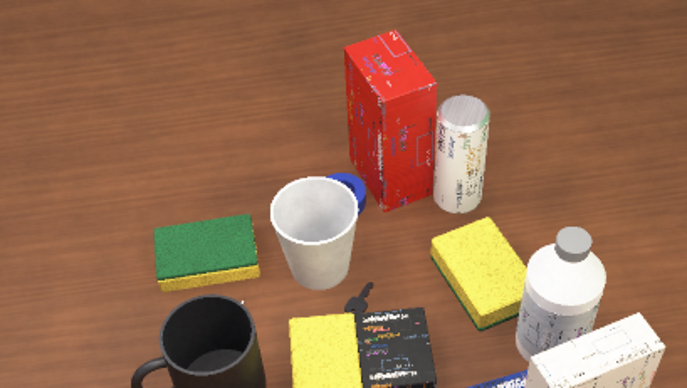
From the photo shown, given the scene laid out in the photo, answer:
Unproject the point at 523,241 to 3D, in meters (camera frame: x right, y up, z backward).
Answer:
(0.193, -0.051, -1.044)

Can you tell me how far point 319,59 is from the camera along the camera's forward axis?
4.102ft

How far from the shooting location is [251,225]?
3.410ft

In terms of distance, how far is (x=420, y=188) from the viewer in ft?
3.528

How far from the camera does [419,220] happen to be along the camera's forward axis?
3.508 ft

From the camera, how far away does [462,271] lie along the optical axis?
3.221 ft

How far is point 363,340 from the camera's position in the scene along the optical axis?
0.938 m

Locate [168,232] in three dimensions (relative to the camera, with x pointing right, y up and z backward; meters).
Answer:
(-0.186, -0.041, -1.038)

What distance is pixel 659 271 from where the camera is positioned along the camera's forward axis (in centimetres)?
101.0

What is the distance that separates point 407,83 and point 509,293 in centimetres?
23.1

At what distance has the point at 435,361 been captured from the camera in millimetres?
950

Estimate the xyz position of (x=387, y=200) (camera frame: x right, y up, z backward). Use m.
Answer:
(0.048, -0.008, -1.064)

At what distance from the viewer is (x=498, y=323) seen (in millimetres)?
972
